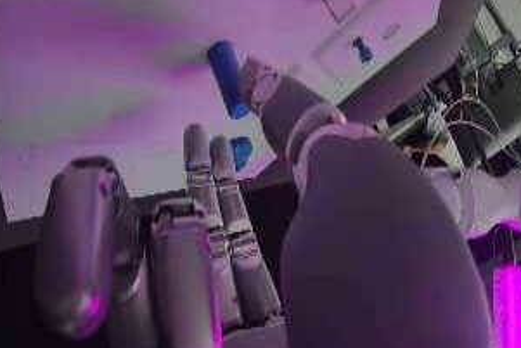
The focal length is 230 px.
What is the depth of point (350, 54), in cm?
23.2
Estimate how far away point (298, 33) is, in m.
0.169
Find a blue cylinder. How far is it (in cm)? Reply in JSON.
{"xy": [222, 58], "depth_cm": 12.6}
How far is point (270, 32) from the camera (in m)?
0.152
